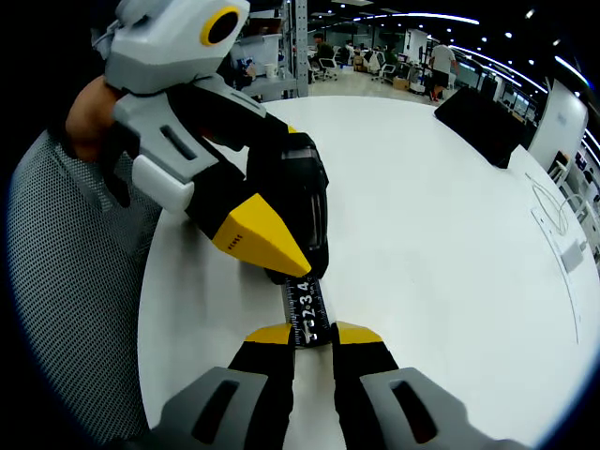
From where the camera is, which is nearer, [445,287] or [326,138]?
[445,287]

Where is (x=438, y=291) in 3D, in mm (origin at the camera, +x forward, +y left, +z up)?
(131, -106, -49)

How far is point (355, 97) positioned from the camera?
0.404 meters

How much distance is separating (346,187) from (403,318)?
0.449ft

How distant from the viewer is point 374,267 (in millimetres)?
147

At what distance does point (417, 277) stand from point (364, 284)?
0.153 ft

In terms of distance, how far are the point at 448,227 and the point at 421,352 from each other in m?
0.127

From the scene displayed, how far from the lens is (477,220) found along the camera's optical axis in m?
0.173

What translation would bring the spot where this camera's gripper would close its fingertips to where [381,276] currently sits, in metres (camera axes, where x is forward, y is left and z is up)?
(0.017, -0.053, 0.027)

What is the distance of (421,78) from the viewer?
3.054 metres

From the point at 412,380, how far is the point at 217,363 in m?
0.121

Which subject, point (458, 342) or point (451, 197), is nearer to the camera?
point (458, 342)

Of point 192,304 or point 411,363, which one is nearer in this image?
point 411,363

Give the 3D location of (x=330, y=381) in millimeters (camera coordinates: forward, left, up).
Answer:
(99, -15, -96)

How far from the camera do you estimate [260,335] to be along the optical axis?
8.6cm

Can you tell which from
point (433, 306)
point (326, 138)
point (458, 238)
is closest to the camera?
point (433, 306)

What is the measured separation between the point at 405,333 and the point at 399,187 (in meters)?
0.154

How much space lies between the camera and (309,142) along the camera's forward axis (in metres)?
0.105

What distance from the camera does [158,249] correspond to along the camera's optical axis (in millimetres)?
161

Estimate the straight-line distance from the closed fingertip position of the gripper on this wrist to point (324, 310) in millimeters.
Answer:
15

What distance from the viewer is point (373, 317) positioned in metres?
0.124

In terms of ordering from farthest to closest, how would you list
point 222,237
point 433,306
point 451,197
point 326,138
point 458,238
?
point 326,138, point 451,197, point 458,238, point 433,306, point 222,237

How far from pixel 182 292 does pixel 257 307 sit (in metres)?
0.068

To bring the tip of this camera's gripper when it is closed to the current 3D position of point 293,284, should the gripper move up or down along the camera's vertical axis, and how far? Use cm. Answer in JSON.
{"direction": "up", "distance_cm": 2.6}

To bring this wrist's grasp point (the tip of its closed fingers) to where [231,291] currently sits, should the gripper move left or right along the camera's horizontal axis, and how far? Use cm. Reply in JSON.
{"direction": "left", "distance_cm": 6.2}

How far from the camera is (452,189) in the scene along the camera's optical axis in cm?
20.3

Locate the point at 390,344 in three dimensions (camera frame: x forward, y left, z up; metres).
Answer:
(0.111, -0.057, -0.078)
